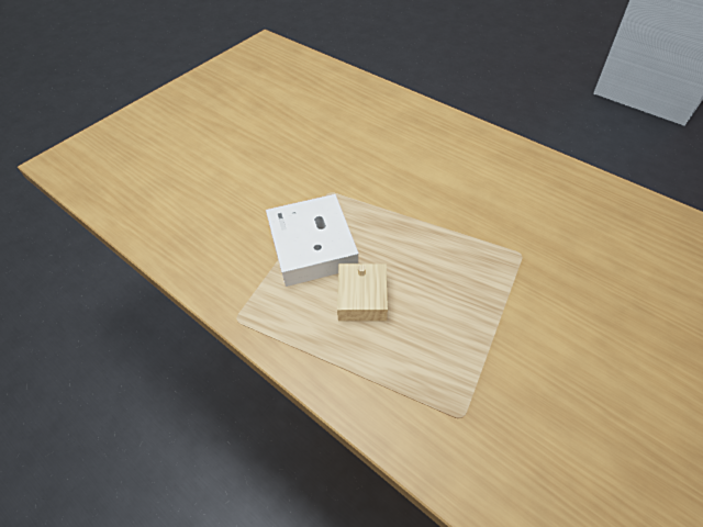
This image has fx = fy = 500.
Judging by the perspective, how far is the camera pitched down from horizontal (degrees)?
About 52°.

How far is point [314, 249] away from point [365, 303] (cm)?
About 11.9cm.

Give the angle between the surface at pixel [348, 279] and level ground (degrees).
About 0°.

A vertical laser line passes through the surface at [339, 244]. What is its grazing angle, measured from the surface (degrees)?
About 90°.

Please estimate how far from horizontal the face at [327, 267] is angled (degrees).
About 89°.

